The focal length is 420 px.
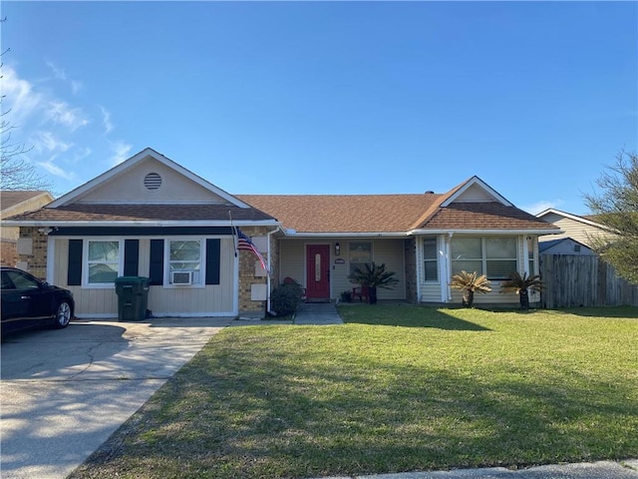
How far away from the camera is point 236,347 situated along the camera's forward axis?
764cm

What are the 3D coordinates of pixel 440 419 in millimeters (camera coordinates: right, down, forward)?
(1210, 1798, 4191)

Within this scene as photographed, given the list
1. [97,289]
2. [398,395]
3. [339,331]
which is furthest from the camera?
[97,289]

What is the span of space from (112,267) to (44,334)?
3042 millimetres

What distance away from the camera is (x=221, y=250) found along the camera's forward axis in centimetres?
1190

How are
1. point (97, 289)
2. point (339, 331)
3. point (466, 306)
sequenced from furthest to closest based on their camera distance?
1. point (466, 306)
2. point (97, 289)
3. point (339, 331)

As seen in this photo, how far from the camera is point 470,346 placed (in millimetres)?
7688

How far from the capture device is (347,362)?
6.43m

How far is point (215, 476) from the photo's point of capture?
3156mm

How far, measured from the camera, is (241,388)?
5246mm

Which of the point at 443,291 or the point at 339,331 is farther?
the point at 443,291

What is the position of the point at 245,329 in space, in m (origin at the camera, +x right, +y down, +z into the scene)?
(-1.67, 2.05, 9.55)

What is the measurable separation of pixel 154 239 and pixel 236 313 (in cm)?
317

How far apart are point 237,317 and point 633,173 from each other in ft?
40.0

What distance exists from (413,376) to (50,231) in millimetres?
10979

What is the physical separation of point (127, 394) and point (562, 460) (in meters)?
4.71

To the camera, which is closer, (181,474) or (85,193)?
(181,474)

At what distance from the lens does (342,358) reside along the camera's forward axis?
22.0 feet

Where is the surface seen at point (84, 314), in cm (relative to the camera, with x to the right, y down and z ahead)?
(-658, 211, 1176)

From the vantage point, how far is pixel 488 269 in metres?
15.0

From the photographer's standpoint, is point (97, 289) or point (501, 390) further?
point (97, 289)

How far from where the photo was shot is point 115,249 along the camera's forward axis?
12.0m

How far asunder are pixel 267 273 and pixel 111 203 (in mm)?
5405
